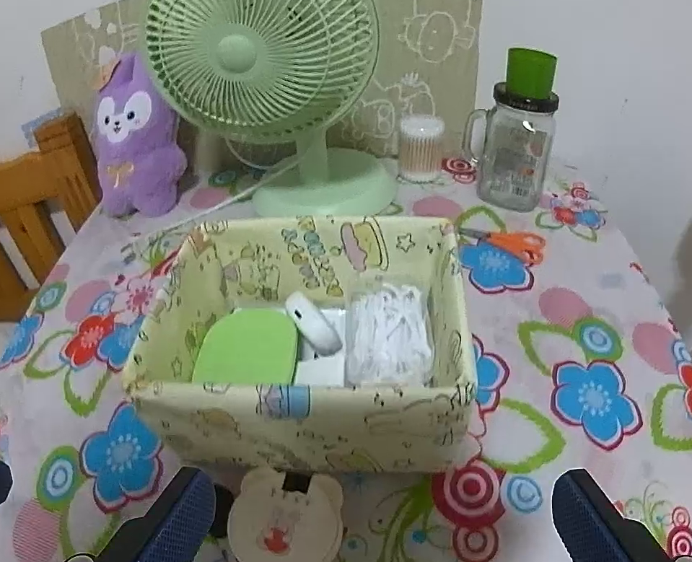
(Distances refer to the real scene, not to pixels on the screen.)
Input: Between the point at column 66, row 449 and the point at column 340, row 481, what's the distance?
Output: 9.3 inches
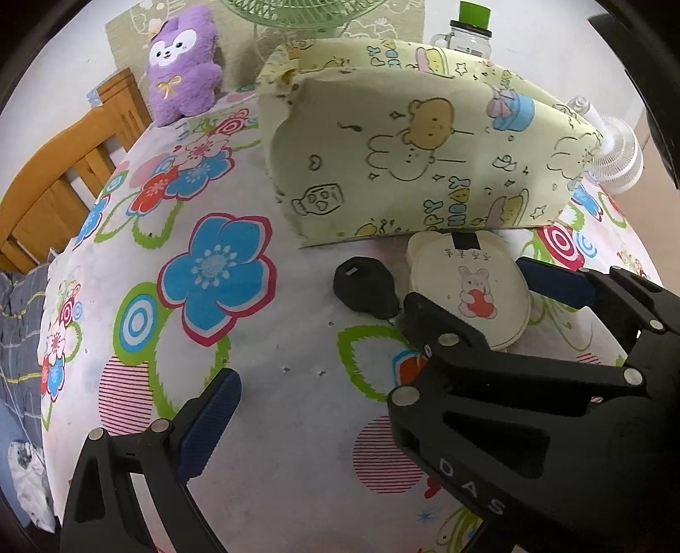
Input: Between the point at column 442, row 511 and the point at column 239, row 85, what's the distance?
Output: 24.1 inches
